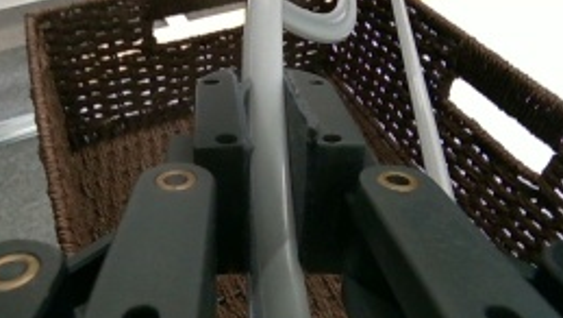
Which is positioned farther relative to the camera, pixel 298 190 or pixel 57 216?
pixel 57 216

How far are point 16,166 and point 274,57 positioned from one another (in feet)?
3.898

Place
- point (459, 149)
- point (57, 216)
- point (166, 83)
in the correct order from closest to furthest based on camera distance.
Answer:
point (57, 216), point (459, 149), point (166, 83)

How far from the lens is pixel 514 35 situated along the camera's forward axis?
529 millimetres

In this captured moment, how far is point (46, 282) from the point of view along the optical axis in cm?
5.8

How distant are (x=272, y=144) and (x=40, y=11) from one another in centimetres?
26.6

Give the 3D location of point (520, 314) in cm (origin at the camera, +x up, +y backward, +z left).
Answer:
(-1.8, -5.7, -2.7)

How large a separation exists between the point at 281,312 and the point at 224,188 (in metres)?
0.024

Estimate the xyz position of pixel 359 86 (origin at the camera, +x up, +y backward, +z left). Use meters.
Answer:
(0.064, -0.420, -0.067)

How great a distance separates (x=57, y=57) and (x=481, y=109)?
35.7cm

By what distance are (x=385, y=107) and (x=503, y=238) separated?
13.1 cm

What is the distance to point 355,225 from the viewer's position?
8.5cm

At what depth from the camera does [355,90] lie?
423 millimetres

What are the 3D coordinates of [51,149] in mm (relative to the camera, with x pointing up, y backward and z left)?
(5, -211, 108)

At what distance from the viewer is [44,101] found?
0.233m

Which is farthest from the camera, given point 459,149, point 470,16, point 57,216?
point 470,16

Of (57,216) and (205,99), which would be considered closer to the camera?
(205,99)

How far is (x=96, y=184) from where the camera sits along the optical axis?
0.336 m

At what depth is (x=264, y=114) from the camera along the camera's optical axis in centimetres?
10.4

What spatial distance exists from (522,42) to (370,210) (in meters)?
0.521

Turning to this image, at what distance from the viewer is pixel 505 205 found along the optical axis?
315mm

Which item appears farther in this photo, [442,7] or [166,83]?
[442,7]

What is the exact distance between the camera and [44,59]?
11.17 inches
